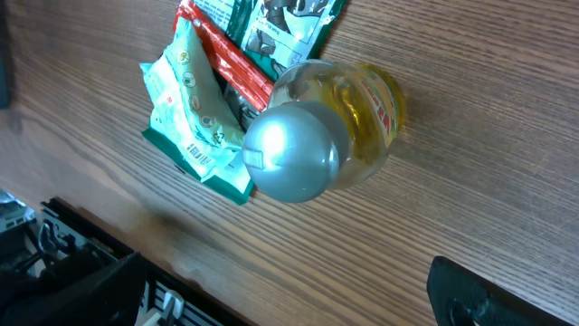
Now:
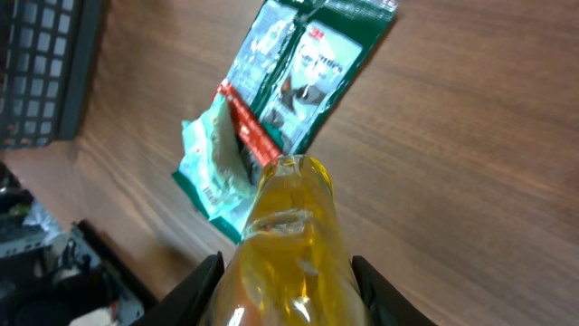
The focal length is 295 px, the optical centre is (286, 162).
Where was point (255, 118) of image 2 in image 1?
[236, 46]
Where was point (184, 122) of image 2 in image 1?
[143, 65]
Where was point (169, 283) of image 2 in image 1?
[170, 251]
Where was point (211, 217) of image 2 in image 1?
[203, 178]
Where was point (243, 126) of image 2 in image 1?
[222, 59]
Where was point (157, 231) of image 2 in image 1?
[142, 198]
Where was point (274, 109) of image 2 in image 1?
[260, 30]
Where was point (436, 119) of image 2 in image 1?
[484, 14]
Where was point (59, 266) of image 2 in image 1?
[39, 252]
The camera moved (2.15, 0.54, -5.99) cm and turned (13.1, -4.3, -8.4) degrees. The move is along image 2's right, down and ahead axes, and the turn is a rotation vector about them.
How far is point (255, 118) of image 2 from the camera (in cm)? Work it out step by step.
Match in image 1: (236, 46)
Lens distortion: small
Corrected for the turn = (236, 46) rotated by (-13.1, 4.3, 8.4) degrees = (272, 115)
Parallax in x = 272 - 255 = 17 px
Pixels from centre = 272 - 286 = -14 px
Depth = (focal length · move right - pixels from centre · move ahead) / parallax = (295 · 2.15 - (-14) · (-5.99)) / 17 = (634.25 - 83.86) / 17 = 550.39 / 17 = 32.4 cm
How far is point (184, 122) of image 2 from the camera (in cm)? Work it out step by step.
Match in image 1: (143, 65)
Lens distortion: small
Corrected for the turn = (143, 65) rotated by (-13.1, 4.3, 8.4) degrees = (186, 121)
Parallax in x = 186 - 184 = 2 px, too small to triangulate
Depth by eye ≈ 36.3 cm
